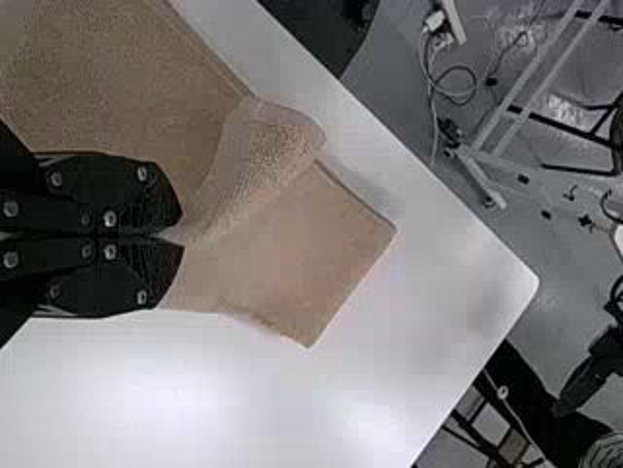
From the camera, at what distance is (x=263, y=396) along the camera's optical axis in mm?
534

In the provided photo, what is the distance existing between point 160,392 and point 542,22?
1.929 metres

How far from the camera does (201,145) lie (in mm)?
346

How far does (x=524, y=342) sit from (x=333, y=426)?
267.5cm

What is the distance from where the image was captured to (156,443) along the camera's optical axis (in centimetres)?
47.8

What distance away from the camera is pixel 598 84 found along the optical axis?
204.5 centimetres

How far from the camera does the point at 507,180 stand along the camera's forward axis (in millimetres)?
1902

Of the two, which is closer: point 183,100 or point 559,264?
point 183,100

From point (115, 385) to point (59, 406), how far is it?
4.9 centimetres

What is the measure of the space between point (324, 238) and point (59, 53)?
28.1cm

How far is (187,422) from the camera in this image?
489 millimetres

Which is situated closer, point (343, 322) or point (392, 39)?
point (343, 322)

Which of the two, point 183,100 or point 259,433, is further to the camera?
point 259,433

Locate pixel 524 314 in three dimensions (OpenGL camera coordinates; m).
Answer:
(1.380, -0.524, -2.680)

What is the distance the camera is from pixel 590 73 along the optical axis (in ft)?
6.481

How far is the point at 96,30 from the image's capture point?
0.279 meters

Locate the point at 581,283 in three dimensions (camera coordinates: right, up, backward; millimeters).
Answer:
(1914, -353, -2918)
